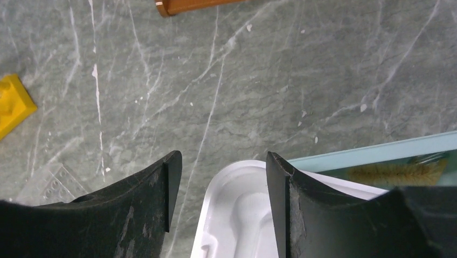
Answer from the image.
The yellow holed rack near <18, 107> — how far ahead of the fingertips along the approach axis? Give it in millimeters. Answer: 199
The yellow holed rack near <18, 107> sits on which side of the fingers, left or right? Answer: left
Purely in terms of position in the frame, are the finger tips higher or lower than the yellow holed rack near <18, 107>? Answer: lower
